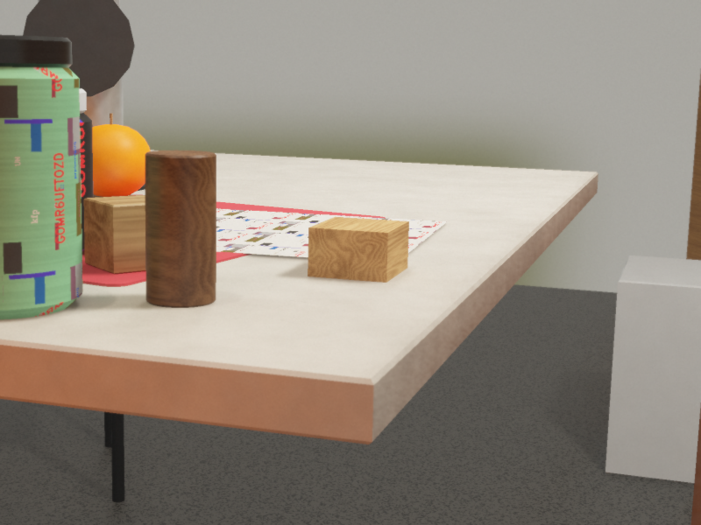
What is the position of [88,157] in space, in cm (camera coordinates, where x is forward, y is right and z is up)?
(71.4, -16.6, 6.6)

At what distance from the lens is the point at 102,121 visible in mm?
1093

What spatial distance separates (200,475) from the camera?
8.979 ft

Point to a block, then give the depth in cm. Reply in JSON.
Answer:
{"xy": [116, 234], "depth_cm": 66.2}

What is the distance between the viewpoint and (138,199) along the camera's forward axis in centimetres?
68.7

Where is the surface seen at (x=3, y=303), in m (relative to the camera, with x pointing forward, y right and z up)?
(0.545, -0.168, -0.020)

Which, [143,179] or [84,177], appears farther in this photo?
[143,179]

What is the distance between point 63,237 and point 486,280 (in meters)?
0.268

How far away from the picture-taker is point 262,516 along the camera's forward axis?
2498 mm

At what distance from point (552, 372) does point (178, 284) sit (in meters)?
3.273

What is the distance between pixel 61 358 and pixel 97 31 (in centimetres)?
61.9

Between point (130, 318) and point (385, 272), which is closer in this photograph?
point (130, 318)

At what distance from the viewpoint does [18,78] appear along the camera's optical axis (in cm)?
53.1

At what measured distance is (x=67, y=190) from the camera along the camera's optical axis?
562mm

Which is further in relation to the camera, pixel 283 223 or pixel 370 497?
pixel 370 497

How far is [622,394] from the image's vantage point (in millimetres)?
2772

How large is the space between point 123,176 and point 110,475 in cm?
185.3

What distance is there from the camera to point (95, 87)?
1064mm
